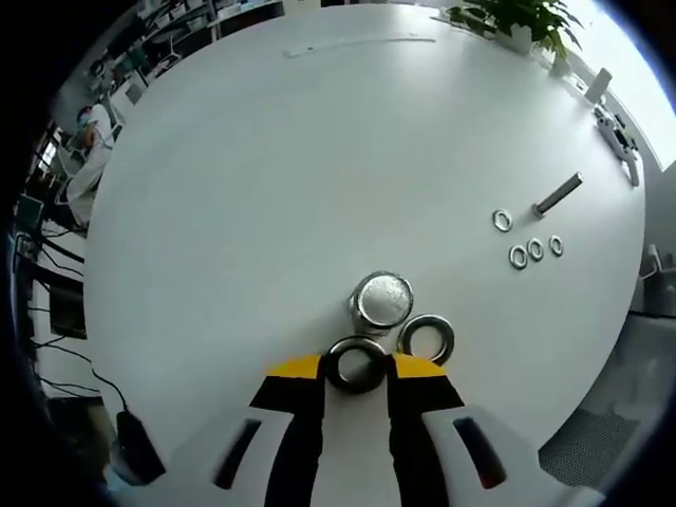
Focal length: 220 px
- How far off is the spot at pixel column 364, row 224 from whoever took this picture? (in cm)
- About 14.3 centimetres.
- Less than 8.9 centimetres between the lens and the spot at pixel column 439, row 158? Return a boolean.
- False
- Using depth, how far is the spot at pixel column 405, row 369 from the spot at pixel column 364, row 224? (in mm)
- About 91 millimetres.
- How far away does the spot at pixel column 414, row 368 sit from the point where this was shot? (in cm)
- About 8.9 centimetres.
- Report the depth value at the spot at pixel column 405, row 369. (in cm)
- About 8.9 centimetres.
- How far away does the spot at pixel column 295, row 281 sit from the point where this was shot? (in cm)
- About 13.5 centimetres.
